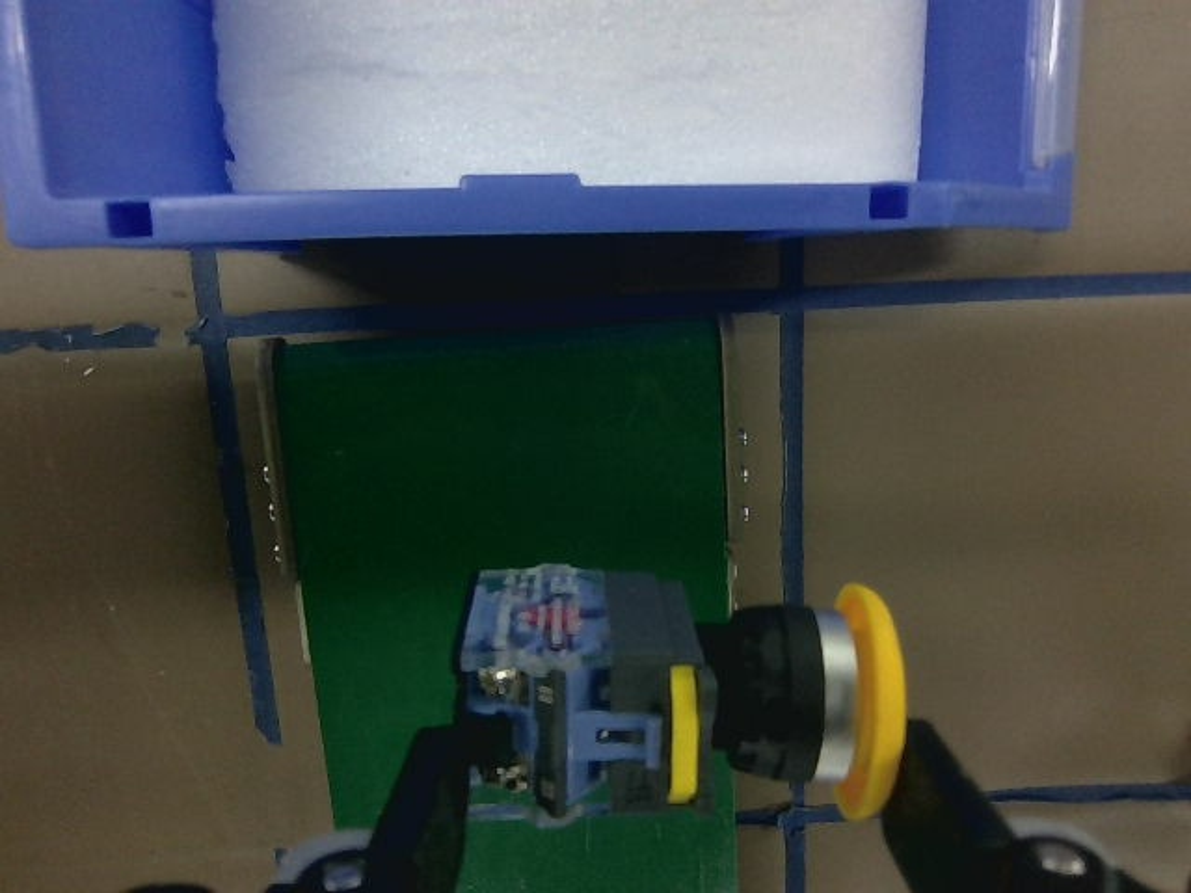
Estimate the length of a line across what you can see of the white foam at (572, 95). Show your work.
Real size ≈ 25.5 cm
Endpoints: (220, 95), (920, 95)
Size in the image = 920 − 220 = 700 px
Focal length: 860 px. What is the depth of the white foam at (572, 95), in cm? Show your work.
Distance from the camera = focal length × real size / size in the image = 860 × 25.5 / 700 = 31.3 cm
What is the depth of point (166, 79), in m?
0.269
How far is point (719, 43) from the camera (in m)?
0.314
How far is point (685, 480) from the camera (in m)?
0.303
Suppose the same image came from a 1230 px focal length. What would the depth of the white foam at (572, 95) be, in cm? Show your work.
Distance from the camera = focal length × real size / size in the image = 1230 × 25.5 / 700 = 44.8 cm
